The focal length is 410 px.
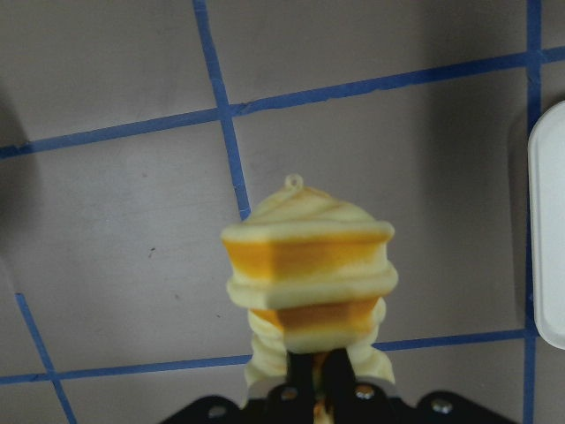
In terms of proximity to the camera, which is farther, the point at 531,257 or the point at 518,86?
the point at 531,257

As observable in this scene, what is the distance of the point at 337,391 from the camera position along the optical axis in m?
0.12

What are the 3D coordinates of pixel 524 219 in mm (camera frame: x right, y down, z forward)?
(200, 6, 340)

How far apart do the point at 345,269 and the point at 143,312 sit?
325 mm

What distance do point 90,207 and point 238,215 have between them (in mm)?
136

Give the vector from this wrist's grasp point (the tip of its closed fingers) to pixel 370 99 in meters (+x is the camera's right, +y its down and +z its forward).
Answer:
(0.055, -0.146, 0.160)

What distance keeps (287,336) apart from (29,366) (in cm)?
43.2

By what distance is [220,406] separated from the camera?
4.14 inches

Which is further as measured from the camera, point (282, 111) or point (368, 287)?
point (282, 111)

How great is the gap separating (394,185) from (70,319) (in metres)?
0.34

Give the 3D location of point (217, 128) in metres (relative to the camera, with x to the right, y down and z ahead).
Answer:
(-0.055, -0.069, 0.338)

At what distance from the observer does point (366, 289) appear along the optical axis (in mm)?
131

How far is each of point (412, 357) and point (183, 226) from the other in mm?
250

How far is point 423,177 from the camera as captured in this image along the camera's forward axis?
0.34 metres

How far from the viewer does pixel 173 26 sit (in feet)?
1.03

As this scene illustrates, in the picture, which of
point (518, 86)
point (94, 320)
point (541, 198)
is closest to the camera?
point (518, 86)

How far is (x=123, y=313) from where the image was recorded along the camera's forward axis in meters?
0.41

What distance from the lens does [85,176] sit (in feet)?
1.19

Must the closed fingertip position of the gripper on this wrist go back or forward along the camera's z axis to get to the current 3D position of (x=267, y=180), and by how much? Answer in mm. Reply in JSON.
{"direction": "forward", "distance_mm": 189}

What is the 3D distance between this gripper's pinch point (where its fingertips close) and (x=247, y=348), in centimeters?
26.3

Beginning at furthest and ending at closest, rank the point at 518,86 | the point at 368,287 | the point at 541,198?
the point at 541,198
the point at 518,86
the point at 368,287

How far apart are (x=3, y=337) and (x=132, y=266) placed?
0.18m

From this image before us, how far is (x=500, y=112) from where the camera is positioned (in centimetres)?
31.5

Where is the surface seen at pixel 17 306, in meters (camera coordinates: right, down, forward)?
(-0.271, 0.096, 0.415)

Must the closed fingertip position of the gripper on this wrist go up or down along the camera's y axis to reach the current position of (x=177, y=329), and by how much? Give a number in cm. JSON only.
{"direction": "down", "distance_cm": 5.8}

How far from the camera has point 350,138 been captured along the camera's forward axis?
1.087 ft

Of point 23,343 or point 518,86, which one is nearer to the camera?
point 518,86
